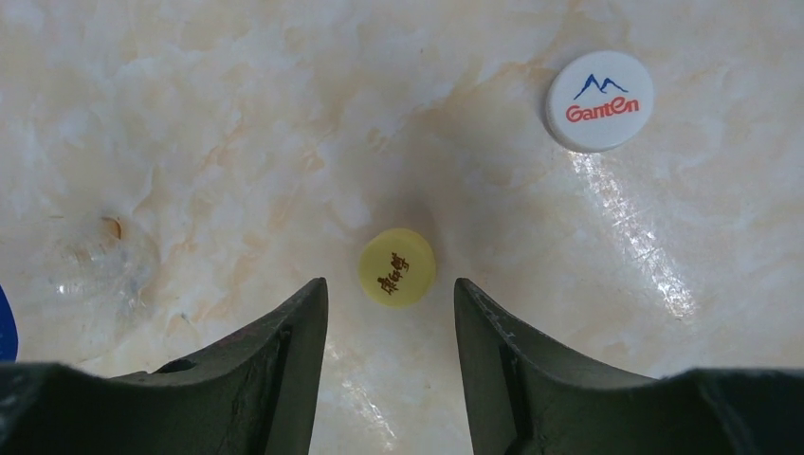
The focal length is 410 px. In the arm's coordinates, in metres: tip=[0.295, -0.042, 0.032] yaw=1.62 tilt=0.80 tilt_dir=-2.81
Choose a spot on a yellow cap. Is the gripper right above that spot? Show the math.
Yellow cap: at (397, 258)
Going straight down, the gripper lands at: (397, 281)
Offset right in the image ≈ 0.000 m
Offset up in the image ≈ 0.009 m
Image right, in the arm's axes = (cos(yaw), sin(yaw)) = (cos(1.62), sin(1.62)) = (-0.049, 0.999)
Image up, in the arm's axes = (-sin(yaw), cos(yaw)) = (-0.999, -0.049)
Move = offset right × image right + offset up × image up = 0.000 × (-0.049, 0.999) + 0.009 × (-0.999, -0.049) = (-0.009, 0.000) m
Target = tip + move = (0.295, -0.042) + (-0.009, 0.000) = (0.286, -0.042) m
Distance to move = √((-0.009)² + 0.000²) = 0.009 m
Lined up (within 0.02 m)? 0.009 < 0.02, so yes
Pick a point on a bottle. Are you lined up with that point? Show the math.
Bottle: at (79, 263)
Going straight down, the gripper lands at: (397, 281)
Offset right in the image ≈ -0.174 m
Offset up in the image ≈ -0.004 m
Image right, in the arm's axes = (cos(yaw), sin(yaw)) = (cos(1.62), sin(1.62)) = (-0.049, 0.999)
Image up, in the arm's axes = (-sin(yaw), cos(yaw)) = (-0.999, -0.049)
Move = offset right × image right + offset up × image up = -0.174 × (-0.049, 0.999) + (-0.004) × (-0.999, -0.049) = (0.013, -0.174) m
Target = tip + move = (0.295, -0.042) + (0.013, -0.174) = (0.308, -0.216) m
Distance to move = √(0.013² + (-0.174)²) = 0.174 m
Lined up (within 0.02 m)? 0.174 ≥ 0.02, so no
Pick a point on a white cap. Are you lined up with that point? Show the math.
White cap: at (601, 89)
Going straight down, the gripper lands at: (397, 281)
Offset right in the image ≈ 0.068 m
Offset up in the image ≈ 0.067 m
Image right, in the arm's axes = (cos(yaw), sin(yaw)) = (cos(1.62), sin(1.62)) = (-0.049, 0.999)
Image up, in the arm's axes = (-sin(yaw), cos(yaw)) = (-0.999, -0.049)
Move = offset right × image right + offset up × image up = 0.068 × (-0.049, 0.999) + 0.067 × (-0.999, -0.049) = (-0.070, 0.065) m
Target = tip + move = (0.295, -0.042) + (-0.070, 0.065) = (0.225, 0.023) m
Distance to move = √((-0.070)² + 0.065²) = 0.096 m
Lined up (within 0.02 m)? 0.096 ≥ 0.02, so no
